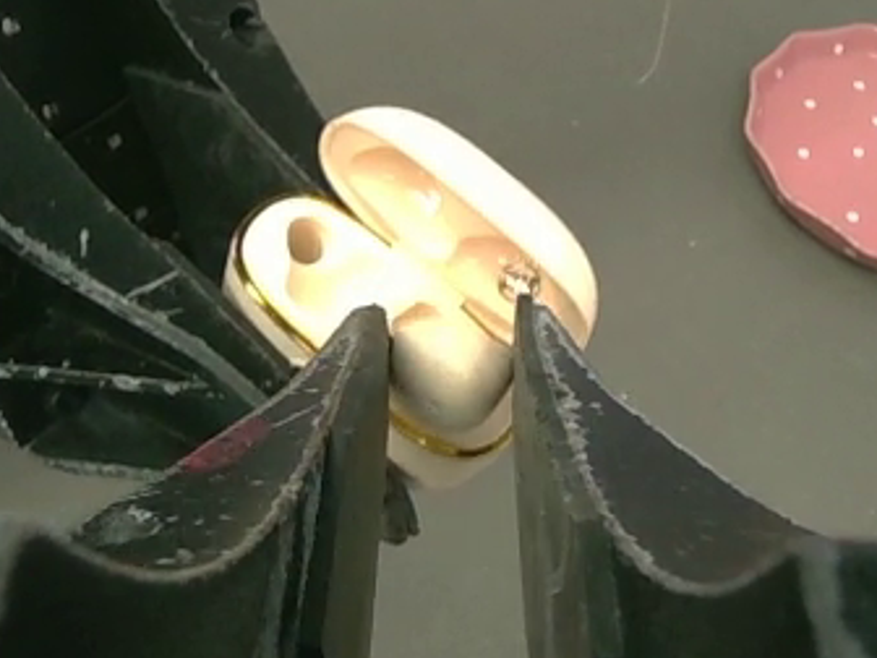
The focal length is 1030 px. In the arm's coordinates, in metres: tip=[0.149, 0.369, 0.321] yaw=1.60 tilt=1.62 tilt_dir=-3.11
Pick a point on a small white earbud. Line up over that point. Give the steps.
Small white earbud: pixel (452, 369)
Where the gripper would land: (448, 354)
Gap right in the image ≈ 0.000 m
Gap up in the image ≈ -0.002 m
Image right, in the arm's axes = (cos(yaw), sin(yaw)) = (cos(1.60), sin(1.60)) = (-0.029, 1.000)
Image up, in the arm's axes = (-sin(yaw), cos(yaw)) = (-1.000, -0.029)
Move = gap right * image right + gap up * image up = 0.000 * (-0.029, 1.000) + (-0.002) * (-1.000, -0.029) = (0.002, 0.000) m
New position = tip + move = (0.149, 0.369) + (0.002, 0.000) = (0.151, 0.369) m
Length of the move = sqrt(0.002^2 + 0.000^2) = 0.002 m
Lined up before moving (within 0.02 m)? 0.002 < 0.02, so yes
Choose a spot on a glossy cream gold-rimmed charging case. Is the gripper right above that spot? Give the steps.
Glossy cream gold-rimmed charging case: pixel (439, 244)
Where the gripper would land: (448, 354)
Gap right in the image ≈ -0.002 m
Gap up in the image ≈ 0.019 m
Image right, in the arm's axes = (cos(yaw), sin(yaw)) = (cos(1.60), sin(1.60)) = (-0.029, 1.000)
Image up, in the arm's axes = (-sin(yaw), cos(yaw)) = (-1.000, -0.029)
Move = gap right * image right + gap up * image up = -0.002 * (-0.029, 1.000) + 0.019 * (-1.000, -0.029) = (-0.019, -0.003) m
New position = tip + move = (0.149, 0.369) + (-0.019, -0.003) = (0.130, 0.366) m
Length of the move = sqrt((-0.019)^2 + (-0.003)^2) = 0.019 m
Lined up (within 0.02 m)? 0.019 < 0.02, so yes
